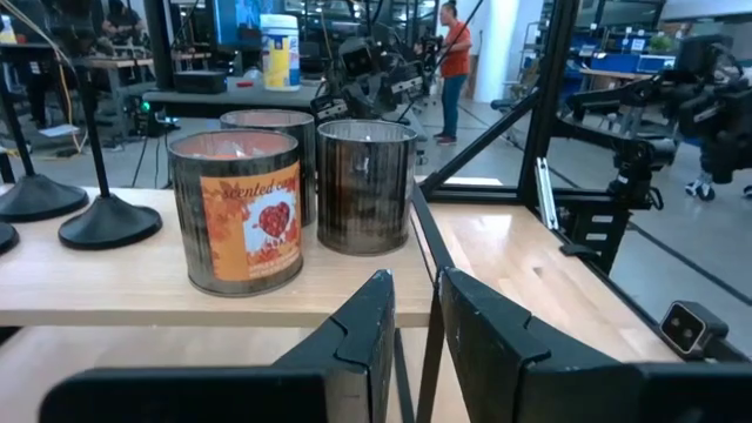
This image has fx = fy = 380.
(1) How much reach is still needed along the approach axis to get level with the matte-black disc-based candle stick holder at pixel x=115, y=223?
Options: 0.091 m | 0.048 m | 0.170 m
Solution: 0.170 m
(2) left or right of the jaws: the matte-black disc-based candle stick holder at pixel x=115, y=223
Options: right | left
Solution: left
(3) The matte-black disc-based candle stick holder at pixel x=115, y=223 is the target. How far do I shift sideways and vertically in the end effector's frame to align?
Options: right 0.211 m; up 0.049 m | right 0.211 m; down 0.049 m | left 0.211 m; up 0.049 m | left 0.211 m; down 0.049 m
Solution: left 0.211 m; down 0.049 m
